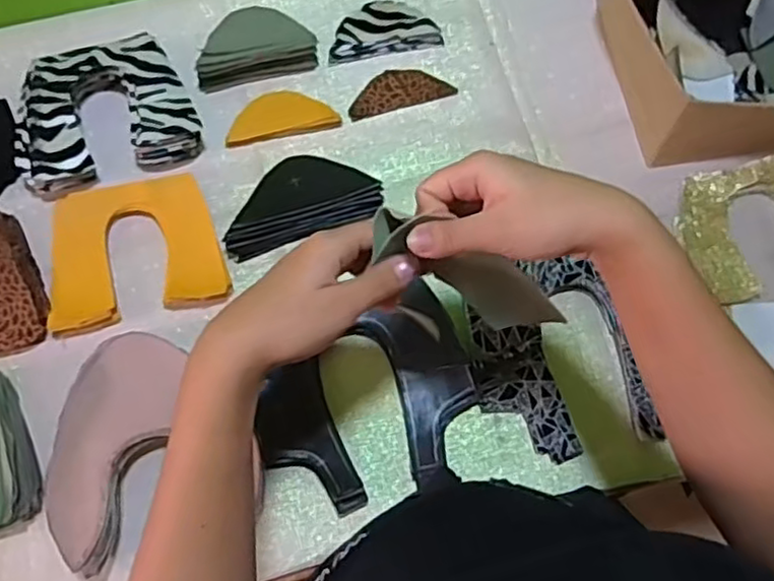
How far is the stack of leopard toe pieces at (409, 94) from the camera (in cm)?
69.0
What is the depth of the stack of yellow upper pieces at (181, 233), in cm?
62.2
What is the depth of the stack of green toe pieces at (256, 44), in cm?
67.8
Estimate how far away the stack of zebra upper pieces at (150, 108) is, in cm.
64.9
